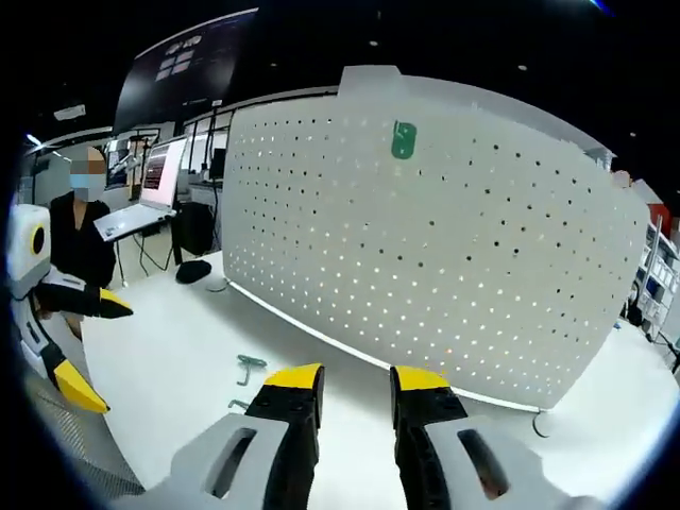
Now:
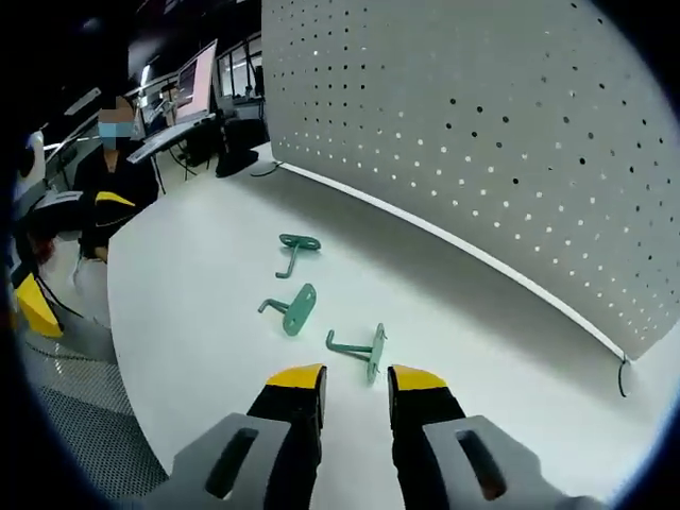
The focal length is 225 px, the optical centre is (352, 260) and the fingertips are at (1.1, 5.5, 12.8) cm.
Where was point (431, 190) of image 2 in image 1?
[376, 324]
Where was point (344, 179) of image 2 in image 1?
[285, 308]
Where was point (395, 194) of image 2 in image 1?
[336, 328]
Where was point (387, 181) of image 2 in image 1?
[330, 314]
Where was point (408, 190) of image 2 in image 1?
[349, 324]
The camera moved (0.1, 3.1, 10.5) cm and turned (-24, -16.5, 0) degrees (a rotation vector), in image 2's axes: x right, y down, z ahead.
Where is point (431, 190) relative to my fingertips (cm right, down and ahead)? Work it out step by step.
In image 1: (376, 324)
Lens distortion: too large to triangulate
Depth by eye ≈ 22.4 cm
Right of the camera ≈ 8.5 cm
Down from the camera ≈ -7.6 cm
Offset = (right, down, depth) - fingertips = (8.5, -7.6, 22.4) - (1.1, 5.5, 12.8) = (7.4, -13.1, 9.6) cm
Between the fingers? no
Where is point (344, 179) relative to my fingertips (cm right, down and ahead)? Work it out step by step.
In image 1: (285, 308)
Lens distortion: too large to triangulate
Depth by eye ≈ 30.0 cm
Right of the camera ≈ -1.1 cm
Down from the camera ≈ -11.4 cm
Offset = (right, down, depth) - fingertips = (-1.1, -11.4, 30.0) - (1.1, 5.5, 12.8) = (-2.2, -16.9, 17.2) cm
Between the fingers? no
